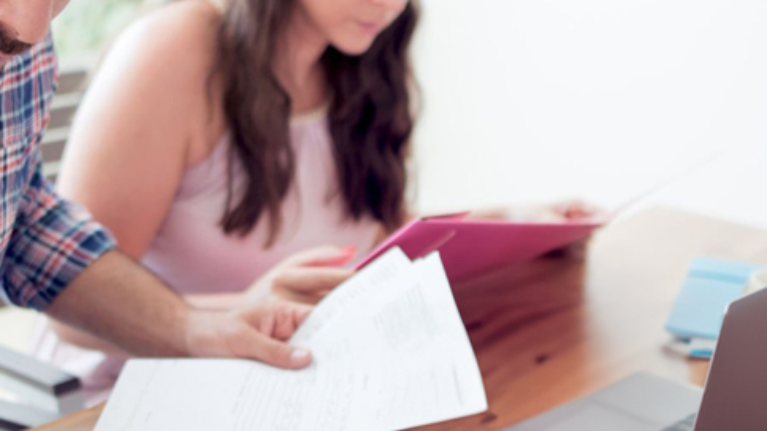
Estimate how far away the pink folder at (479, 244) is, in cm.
129.2
